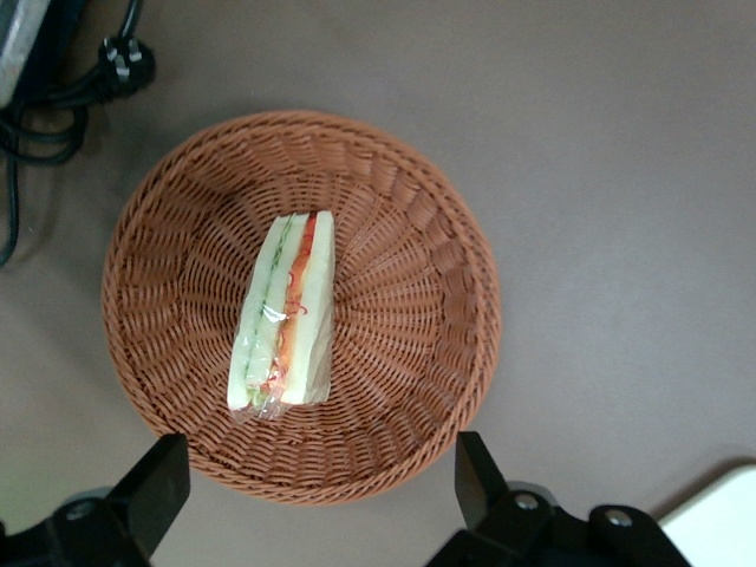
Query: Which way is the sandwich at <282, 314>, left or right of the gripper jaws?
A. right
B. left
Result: B
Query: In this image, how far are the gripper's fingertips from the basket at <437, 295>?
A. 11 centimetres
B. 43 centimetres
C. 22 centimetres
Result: C
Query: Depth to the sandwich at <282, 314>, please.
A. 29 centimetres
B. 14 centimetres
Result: A
